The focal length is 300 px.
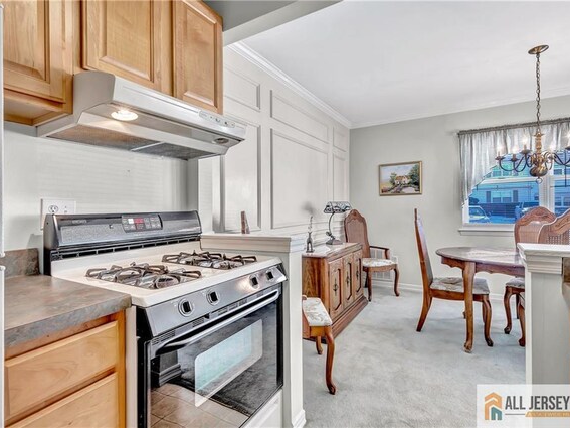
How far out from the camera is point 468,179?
399 cm

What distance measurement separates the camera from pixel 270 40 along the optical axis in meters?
2.45

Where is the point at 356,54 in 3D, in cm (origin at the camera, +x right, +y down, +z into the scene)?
(63, -141, 269)

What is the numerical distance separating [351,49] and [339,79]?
0.58 metres

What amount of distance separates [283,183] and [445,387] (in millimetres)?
2115

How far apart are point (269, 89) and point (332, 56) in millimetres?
632

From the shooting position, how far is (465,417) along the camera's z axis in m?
1.75

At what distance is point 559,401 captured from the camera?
106cm

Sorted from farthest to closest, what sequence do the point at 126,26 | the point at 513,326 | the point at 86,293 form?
the point at 513,326, the point at 126,26, the point at 86,293

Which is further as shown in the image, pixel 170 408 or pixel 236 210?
pixel 236 210

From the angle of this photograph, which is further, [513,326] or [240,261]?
[513,326]

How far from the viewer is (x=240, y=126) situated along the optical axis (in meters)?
1.58

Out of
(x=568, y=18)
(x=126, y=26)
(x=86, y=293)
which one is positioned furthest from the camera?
(x=568, y=18)

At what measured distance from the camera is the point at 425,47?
258 centimetres

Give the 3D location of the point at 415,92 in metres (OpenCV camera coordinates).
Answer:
(1.54, -1.43, 3.59)

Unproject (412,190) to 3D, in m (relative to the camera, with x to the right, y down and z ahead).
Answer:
(1.84, -0.33, 4.39)

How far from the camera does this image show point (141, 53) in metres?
1.34

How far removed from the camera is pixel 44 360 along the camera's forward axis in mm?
742

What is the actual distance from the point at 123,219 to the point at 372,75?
275cm

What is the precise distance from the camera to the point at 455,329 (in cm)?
299

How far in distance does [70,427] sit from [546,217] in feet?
12.8

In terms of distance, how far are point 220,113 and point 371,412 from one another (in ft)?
6.41

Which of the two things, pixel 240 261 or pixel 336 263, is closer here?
pixel 240 261
